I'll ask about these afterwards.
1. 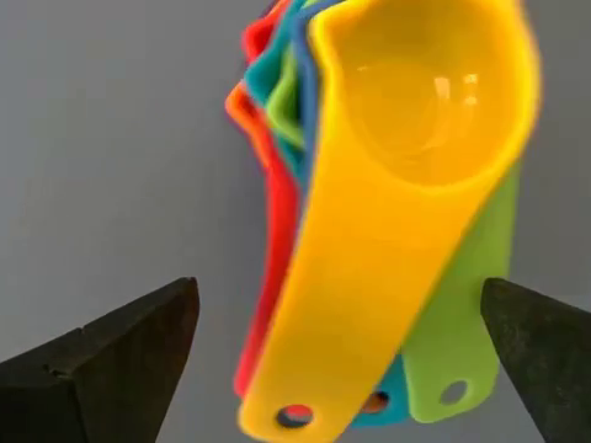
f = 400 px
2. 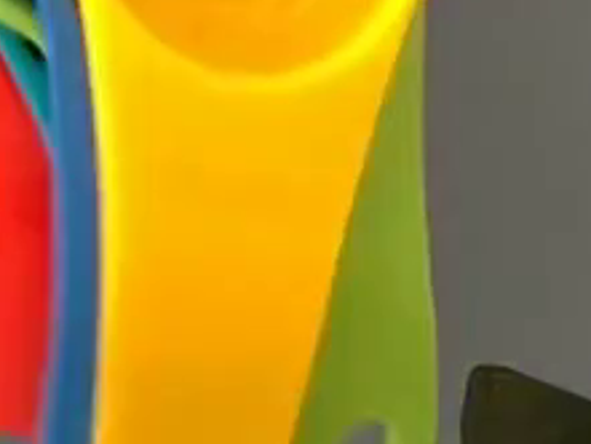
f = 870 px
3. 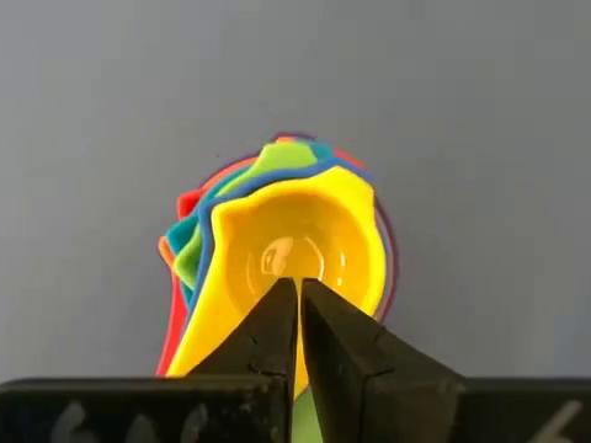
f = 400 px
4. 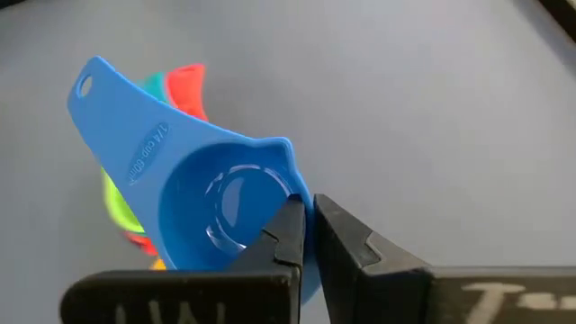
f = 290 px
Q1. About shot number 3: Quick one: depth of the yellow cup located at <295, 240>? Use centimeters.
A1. 14.0 centimeters from the camera.

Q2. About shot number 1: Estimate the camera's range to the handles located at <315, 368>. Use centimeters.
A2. Around 10.9 centimeters.

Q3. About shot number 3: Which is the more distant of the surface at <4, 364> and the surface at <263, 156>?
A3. The more distant is the surface at <4, 364>.

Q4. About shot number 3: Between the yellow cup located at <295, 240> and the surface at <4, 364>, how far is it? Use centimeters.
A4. ~16.5 centimeters

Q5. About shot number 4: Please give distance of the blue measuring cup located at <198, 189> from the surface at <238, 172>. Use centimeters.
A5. Straight line: 1.8 centimeters.

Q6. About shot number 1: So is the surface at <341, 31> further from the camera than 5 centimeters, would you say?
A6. Yes.

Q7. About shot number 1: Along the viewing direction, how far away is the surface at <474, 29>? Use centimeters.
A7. The surface at <474, 29> sits about 9.5 centimeters away.

